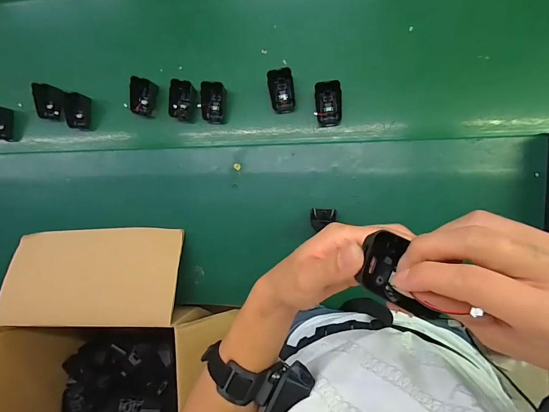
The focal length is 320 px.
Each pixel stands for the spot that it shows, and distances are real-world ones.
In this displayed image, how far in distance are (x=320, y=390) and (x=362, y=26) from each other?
1.956 ft

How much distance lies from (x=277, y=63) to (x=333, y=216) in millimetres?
310

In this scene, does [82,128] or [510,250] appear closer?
[510,250]

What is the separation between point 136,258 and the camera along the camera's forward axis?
0.669 metres

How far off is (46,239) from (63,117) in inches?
9.68

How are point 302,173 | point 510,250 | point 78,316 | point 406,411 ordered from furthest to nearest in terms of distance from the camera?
point 78,316
point 302,173
point 406,411
point 510,250

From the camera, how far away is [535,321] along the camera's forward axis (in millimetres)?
149

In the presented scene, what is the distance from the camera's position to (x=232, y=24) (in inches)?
24.21

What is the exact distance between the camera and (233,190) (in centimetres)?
59.7

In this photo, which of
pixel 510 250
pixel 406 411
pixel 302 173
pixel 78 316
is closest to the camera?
pixel 510 250

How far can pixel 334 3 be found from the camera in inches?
23.37

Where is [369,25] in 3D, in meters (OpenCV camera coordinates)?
(0.176, -0.333, 0.591)

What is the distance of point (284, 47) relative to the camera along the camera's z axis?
60.5cm

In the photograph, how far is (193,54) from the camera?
630 mm

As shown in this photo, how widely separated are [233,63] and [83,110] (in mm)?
319

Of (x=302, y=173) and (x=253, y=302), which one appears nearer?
(x=253, y=302)

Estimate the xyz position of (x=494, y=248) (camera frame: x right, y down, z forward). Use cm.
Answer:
(11.2, 2.2, 16.3)

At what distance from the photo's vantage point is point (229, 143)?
60.7 centimetres

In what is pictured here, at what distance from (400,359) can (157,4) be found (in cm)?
75.9

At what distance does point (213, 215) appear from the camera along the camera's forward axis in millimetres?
604

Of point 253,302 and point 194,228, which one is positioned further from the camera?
point 194,228

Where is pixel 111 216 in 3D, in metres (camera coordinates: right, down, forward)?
(-0.346, 0.021, 0.676)

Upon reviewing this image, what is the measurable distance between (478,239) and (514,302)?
0.033 m
